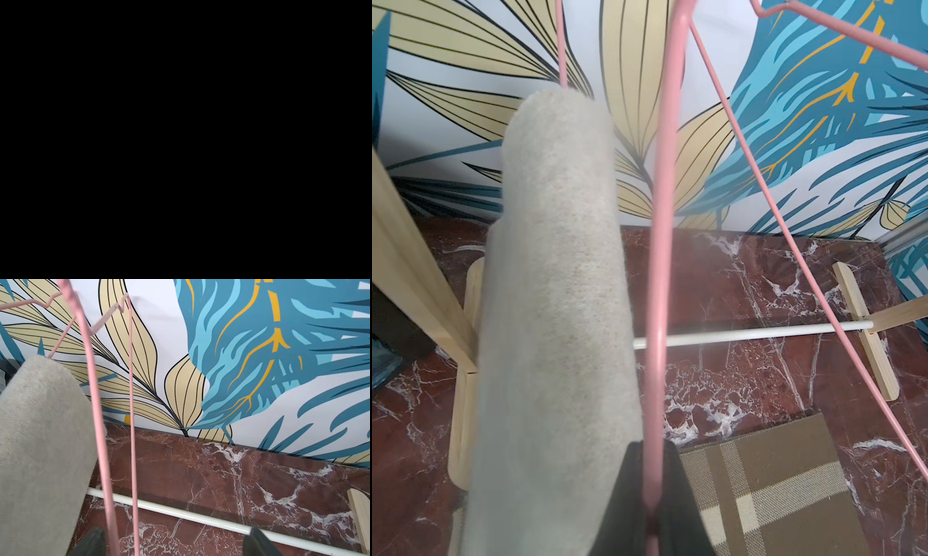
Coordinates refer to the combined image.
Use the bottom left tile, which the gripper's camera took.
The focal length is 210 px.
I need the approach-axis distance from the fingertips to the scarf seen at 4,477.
0.102 m
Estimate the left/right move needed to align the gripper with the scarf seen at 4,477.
left 0.175 m
